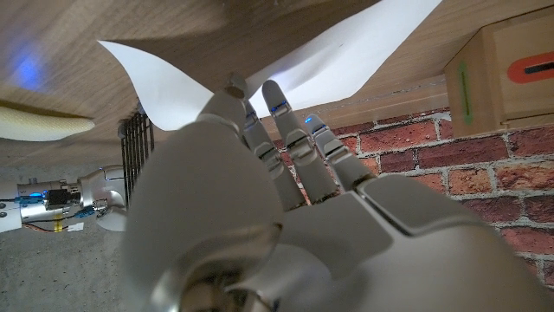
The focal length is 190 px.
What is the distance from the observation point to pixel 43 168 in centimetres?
66.3

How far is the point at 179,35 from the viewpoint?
5.56 inches

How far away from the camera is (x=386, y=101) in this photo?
39.1cm

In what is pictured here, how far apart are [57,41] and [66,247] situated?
2.978ft

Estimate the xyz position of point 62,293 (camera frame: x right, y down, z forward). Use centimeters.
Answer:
(-74.0, 43.0, 68.5)

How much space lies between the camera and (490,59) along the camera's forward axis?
17.6 centimetres

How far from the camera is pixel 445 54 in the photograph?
0.220 meters

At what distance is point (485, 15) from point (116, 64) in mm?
312

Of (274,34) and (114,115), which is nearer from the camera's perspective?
(274,34)

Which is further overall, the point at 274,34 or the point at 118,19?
the point at 274,34

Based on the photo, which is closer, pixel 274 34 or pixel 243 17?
pixel 243 17

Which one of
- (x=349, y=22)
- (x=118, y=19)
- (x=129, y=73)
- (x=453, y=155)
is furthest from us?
(x=453, y=155)

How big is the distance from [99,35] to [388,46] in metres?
0.239

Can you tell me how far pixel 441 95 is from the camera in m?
0.390

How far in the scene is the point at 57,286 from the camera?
678 mm

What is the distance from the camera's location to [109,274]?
79.8 cm

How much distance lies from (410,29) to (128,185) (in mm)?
389

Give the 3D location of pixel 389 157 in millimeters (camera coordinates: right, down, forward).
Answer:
(349, -9, 577)

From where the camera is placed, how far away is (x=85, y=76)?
0.578 ft

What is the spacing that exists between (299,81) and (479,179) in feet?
1.894

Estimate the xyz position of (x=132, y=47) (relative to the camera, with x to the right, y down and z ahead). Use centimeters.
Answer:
(-10.6, -7.8, 14.6)

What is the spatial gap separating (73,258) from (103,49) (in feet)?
3.061

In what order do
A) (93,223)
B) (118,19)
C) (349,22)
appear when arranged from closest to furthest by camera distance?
(118,19), (349,22), (93,223)
